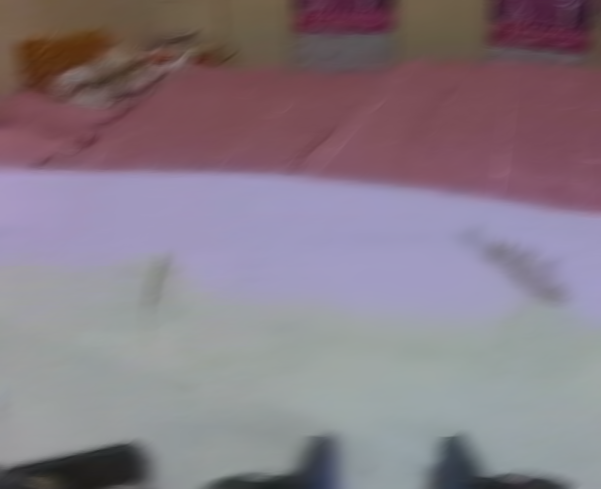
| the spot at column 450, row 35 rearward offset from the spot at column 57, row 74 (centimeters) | 51.7 |
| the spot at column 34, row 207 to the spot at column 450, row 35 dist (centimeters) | 208.5 |
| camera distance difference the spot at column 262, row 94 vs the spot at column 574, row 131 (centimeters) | 47.9 |
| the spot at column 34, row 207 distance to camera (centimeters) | 32.0 |
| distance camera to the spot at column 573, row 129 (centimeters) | 114.3 |
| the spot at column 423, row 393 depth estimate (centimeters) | 16.4 |
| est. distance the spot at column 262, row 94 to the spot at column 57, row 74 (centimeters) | 60.8 |
